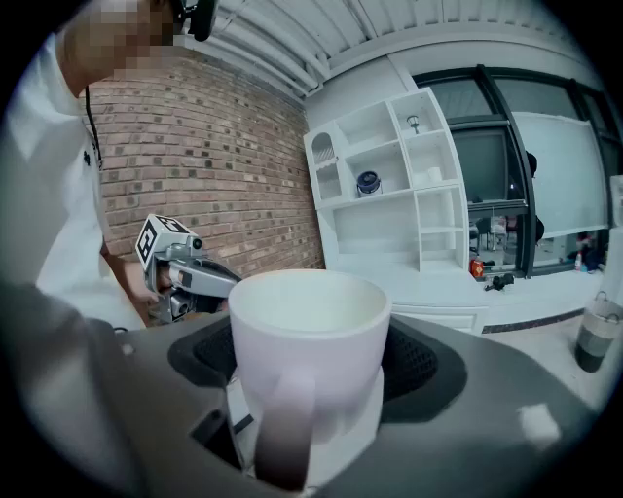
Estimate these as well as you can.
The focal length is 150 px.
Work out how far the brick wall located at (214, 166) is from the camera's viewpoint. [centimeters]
64.8 centimeters.
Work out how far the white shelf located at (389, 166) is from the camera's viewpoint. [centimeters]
97.5 centimeters.
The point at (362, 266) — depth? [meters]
1.160 meters.
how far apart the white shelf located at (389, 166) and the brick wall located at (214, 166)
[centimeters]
118.0 centimeters.
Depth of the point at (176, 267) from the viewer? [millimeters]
148 millimeters.
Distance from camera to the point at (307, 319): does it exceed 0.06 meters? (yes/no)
Yes.
